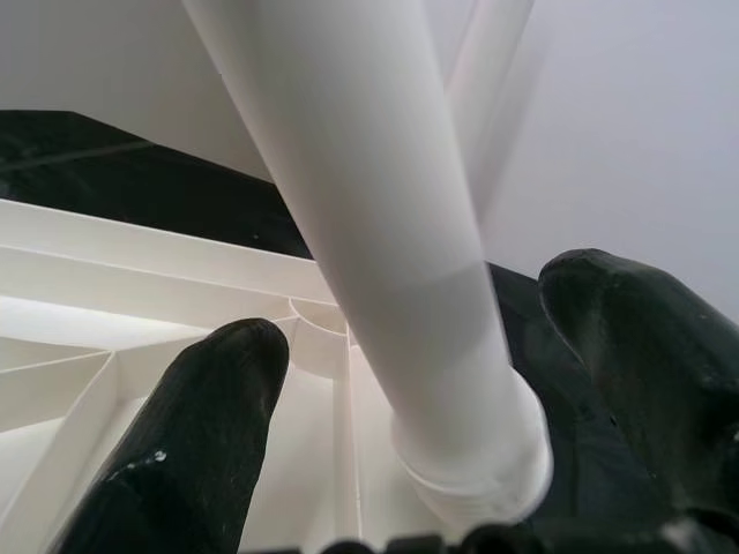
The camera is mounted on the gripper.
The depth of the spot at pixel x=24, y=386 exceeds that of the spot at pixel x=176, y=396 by eleven centimetres.
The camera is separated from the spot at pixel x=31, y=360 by twenty-one centimetres.
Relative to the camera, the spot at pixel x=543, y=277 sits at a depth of ten centimetres.
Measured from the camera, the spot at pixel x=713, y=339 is six centimetres away.
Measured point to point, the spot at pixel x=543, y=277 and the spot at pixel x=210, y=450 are seven centimetres apart.
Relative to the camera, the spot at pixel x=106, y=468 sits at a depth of six centimetres.
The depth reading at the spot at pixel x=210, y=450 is seven centimetres.
